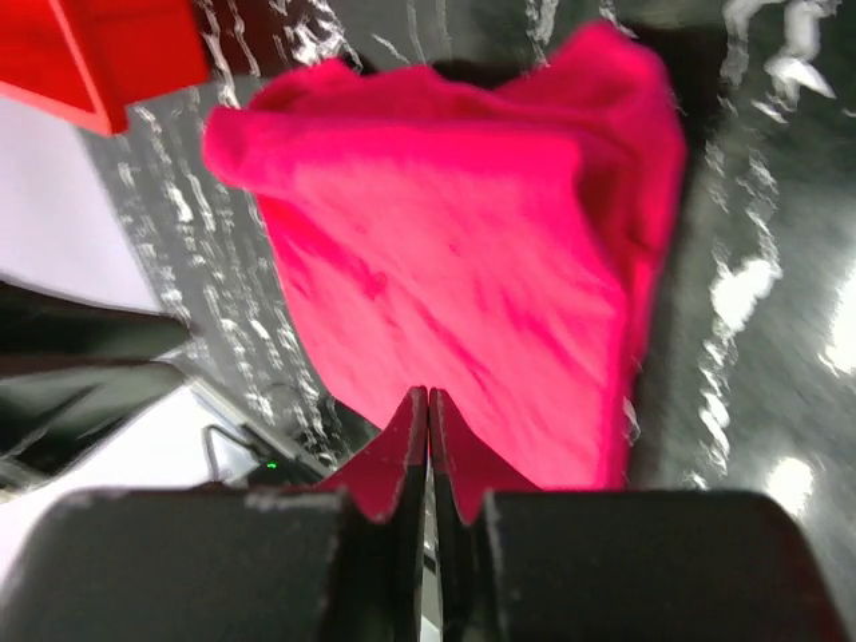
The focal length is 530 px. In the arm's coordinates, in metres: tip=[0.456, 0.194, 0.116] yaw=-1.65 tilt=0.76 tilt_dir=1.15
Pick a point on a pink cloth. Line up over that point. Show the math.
Pink cloth: at (471, 237)
Spot straight below the gripper: (566, 286)
Gap right in the picture ≈ -0.046 m
Gap up in the picture ≈ 0.004 m
Picture right, in the arm's axes = (cos(yaw), sin(yaw)) = (cos(-1.65), sin(-1.65)) = (-0.079, -0.997)
Picture up, in the arm's axes = (-sin(yaw), cos(yaw)) = (0.997, -0.079)
Move = gap right × picture right + gap up × picture up = -0.046 × (-0.079, -0.997) + 0.004 × (0.997, -0.079) = (0.008, 0.046) m
Target = tip + move = (0.456, 0.194) + (0.008, 0.046) = (0.464, 0.240) m
Length of the move = √(0.008² + 0.046²) = 0.047 m
Already lined up (within 0.02 m)? 0.047 ≥ 0.02, so no
